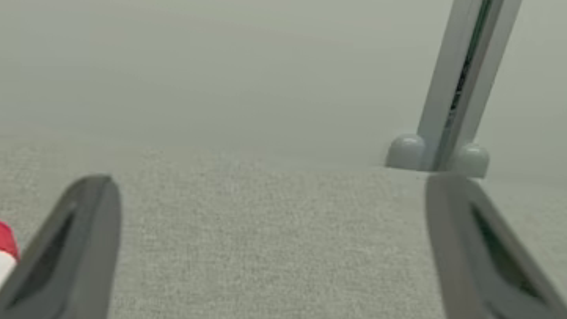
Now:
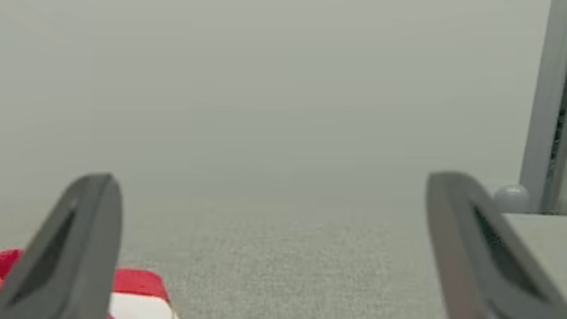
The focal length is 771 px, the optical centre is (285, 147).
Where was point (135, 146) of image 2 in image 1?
[16, 64]
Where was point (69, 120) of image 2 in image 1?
out of view
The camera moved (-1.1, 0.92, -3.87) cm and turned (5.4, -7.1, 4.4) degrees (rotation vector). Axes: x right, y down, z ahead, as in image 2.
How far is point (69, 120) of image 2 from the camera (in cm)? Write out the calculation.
Match in image 1: out of view, so can't triangulate
Estimated depth ~ 83.1 cm
